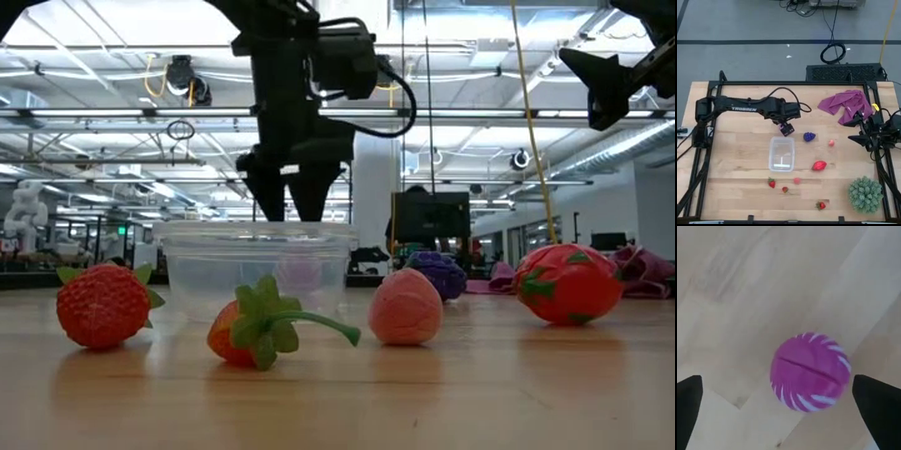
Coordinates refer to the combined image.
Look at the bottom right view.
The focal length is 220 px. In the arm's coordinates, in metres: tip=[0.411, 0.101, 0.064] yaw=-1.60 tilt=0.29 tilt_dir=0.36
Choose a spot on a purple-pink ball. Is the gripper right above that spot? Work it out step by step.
Purple-pink ball: at (810, 371)
Going straight down, the gripper lands at: (781, 376)
Gap right in the image: about 0.017 m
Gap up in the image: about 0.002 m
Image right, in the arm's axes = (cos(yaw), sin(yaw)) = (cos(-1.60), sin(-1.60)) = (-0.029, -1.000)
Image up, in the arm's axes = (-sin(yaw), cos(yaw)) = (1.000, -0.029)
Move = gap right * image right + gap up * image up = 0.017 * (-0.029, -1.000) + 0.002 * (1.000, -0.029) = (0.002, -0.017) m
Target = tip + move = (0.411, 0.101) + (0.002, -0.017) = (0.413, 0.084) m
Distance to move = sqrt(0.002^2 + (-0.017)^2) = 0.017 m
Lined up (within 0.02 m)? 0.017 < 0.02, so yes
